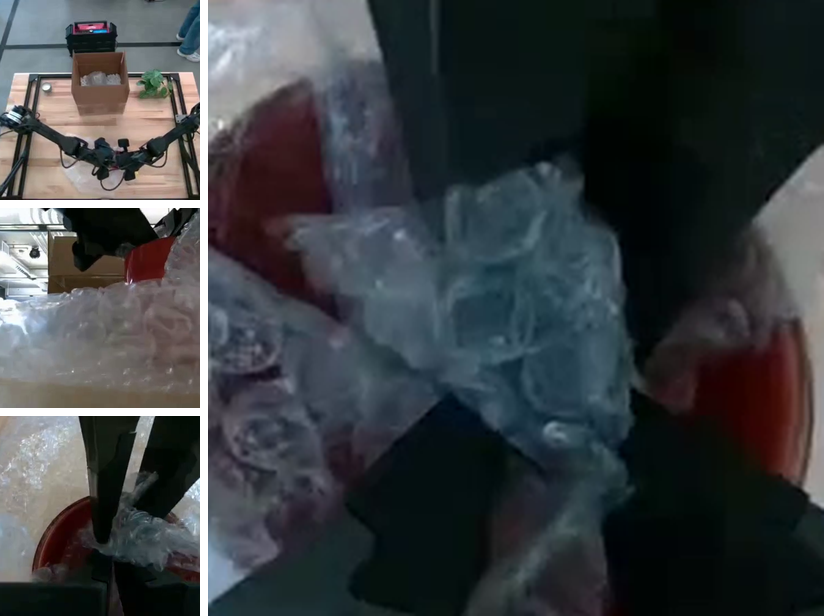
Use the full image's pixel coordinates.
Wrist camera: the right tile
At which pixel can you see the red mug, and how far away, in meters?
[261, 204], 0.115 meters

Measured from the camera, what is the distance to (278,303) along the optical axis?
11.1cm

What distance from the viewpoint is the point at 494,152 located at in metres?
0.095

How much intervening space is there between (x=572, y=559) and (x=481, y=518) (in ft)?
0.076

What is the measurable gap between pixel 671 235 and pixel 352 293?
0.040 meters

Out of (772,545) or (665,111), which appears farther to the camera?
(665,111)

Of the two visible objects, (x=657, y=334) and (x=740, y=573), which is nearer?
(x=740, y=573)

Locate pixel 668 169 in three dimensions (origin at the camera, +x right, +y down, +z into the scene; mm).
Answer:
(18, -16, 106)

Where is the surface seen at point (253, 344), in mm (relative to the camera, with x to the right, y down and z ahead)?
(-34, 5, 112)

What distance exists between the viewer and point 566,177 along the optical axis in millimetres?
100

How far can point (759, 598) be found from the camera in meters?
0.063

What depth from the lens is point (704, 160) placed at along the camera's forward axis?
4.10 inches

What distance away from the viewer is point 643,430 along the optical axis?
0.305ft

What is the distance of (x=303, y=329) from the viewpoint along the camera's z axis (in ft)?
0.364

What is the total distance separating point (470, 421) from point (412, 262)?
20 mm

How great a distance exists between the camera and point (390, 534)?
0.223 ft

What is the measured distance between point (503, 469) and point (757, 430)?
4.3 centimetres
